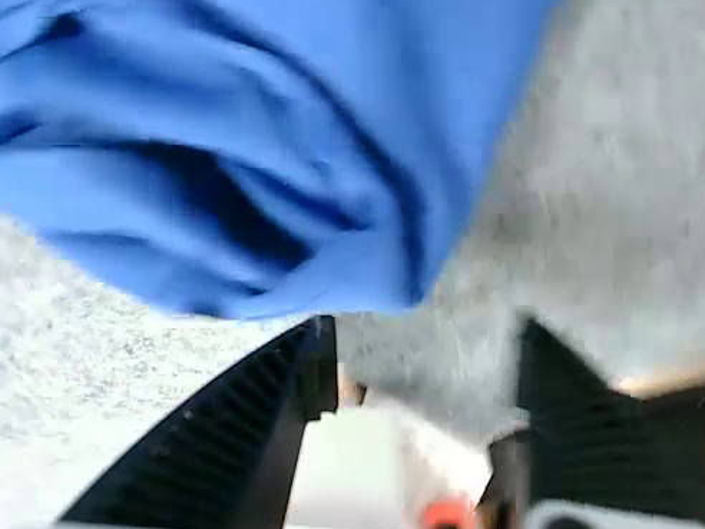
Q: How far off is the surface at <685, 138> from whoever took this picture? Give it in centimeters. Number only.
A: 19.0
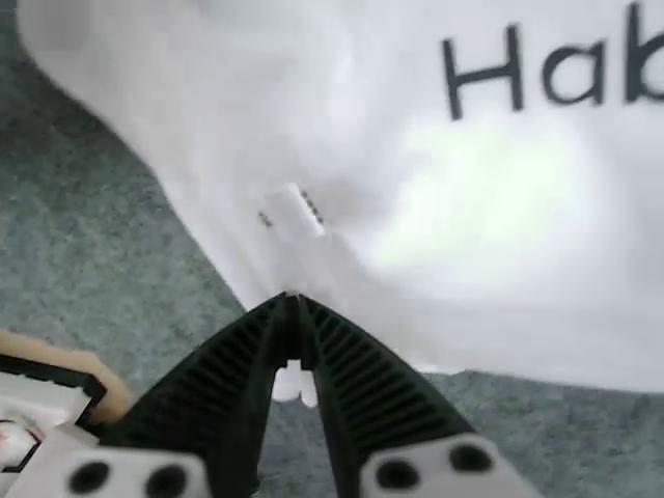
Q: How far off is the surface at <548, 77> from whoever took this picture? Give it in centimeters. Number only.
A: 12.4
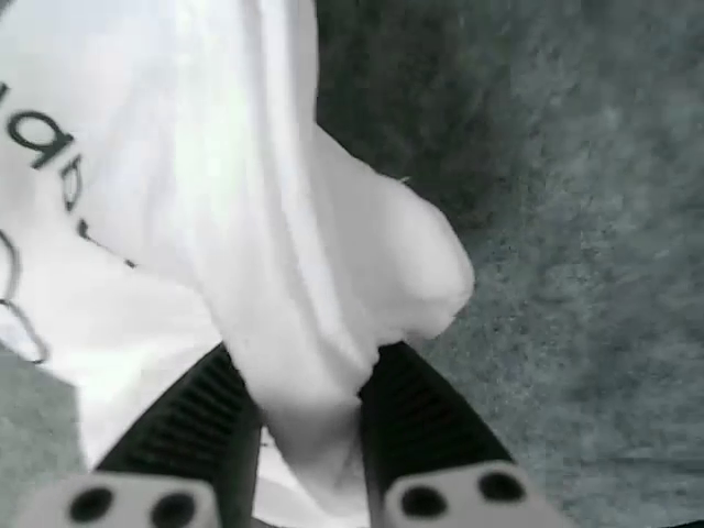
Q: How far off is the surface at <283, 366> from whoever took this picture? Give it in centimeters. Number only.
A: 10.3
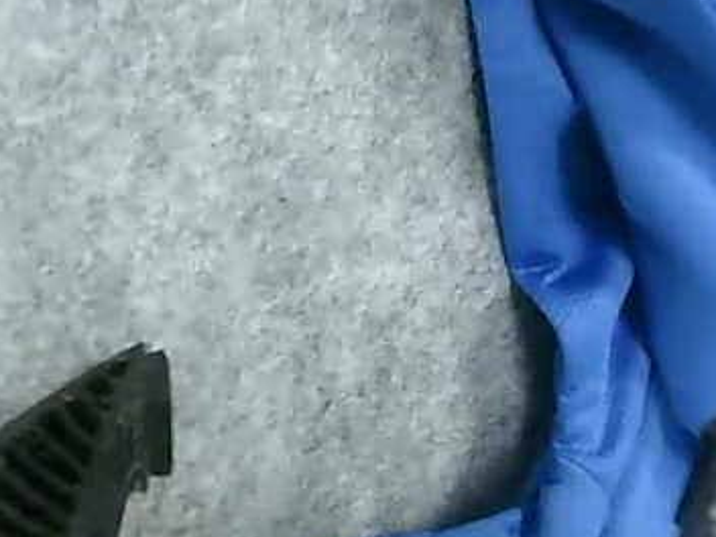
Q: How far off is the blue shirt at <672, 78> from whoever took this picture? Give it in centimeters. Number only.
A: 14.5
